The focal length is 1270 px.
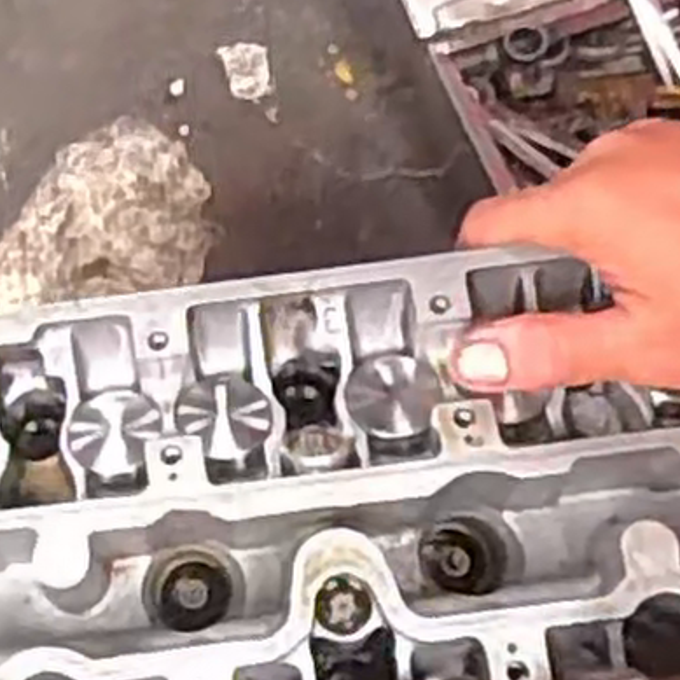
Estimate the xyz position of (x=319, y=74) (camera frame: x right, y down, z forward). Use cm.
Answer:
(-1.8, -22.4, 107.2)

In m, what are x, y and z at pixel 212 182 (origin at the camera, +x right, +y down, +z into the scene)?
(-0.105, -0.129, 1.038)

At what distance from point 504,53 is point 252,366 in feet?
2.02

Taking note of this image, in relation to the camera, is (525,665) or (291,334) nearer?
(525,665)

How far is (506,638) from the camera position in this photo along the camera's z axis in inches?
15.27

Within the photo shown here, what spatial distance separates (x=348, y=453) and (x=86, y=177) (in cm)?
67.6

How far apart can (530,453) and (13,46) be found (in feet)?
2.66

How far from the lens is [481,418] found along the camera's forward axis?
1.349 feet

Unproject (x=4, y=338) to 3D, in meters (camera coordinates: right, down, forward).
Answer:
(-0.111, 0.000, 0.413)

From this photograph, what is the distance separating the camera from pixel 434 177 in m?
1.07

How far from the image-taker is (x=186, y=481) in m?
0.40

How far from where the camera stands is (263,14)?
1083mm

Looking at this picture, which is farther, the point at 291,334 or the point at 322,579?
the point at 291,334

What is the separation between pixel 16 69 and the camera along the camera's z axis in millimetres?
1087

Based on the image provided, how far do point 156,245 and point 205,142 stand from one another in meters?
0.10

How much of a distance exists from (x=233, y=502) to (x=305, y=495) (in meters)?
0.02

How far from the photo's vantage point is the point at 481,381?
1.317 feet

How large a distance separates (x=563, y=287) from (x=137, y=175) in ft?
2.12

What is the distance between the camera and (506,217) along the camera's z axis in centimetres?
42.7

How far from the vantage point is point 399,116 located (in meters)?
1.08
